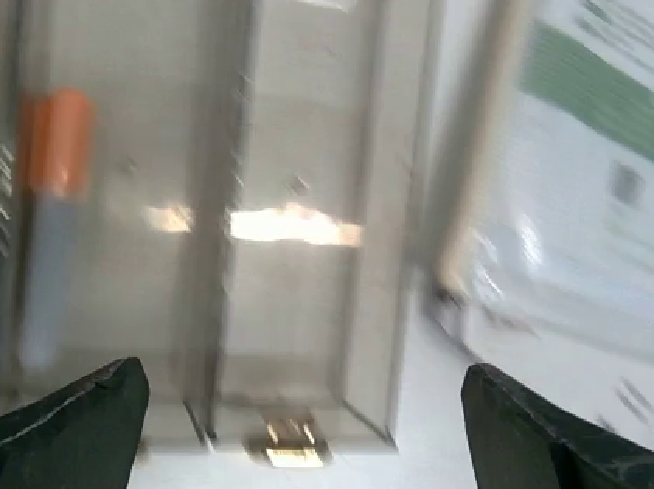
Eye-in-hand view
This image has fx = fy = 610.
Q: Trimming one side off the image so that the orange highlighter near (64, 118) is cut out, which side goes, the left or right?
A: Left
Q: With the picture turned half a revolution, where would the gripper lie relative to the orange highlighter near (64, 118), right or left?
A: Left
